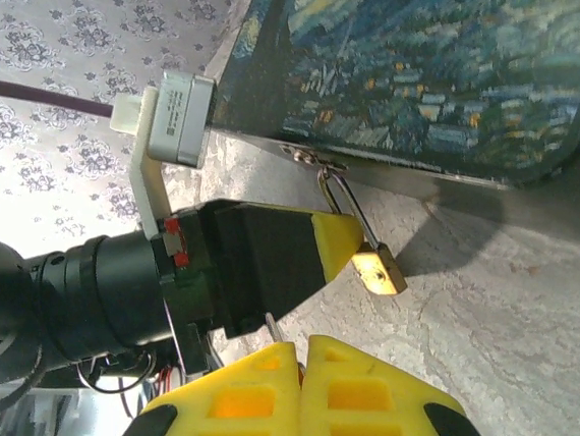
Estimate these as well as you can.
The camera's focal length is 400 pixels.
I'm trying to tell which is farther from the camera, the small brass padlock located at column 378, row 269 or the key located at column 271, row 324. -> The small brass padlock.
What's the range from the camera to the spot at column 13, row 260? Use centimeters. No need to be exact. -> 17 cm.
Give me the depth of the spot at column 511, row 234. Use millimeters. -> 173 mm.
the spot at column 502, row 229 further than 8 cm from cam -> Yes.
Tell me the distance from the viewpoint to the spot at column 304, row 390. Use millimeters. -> 69 mm.
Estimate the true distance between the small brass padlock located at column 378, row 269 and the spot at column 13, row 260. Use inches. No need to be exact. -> 7 in.
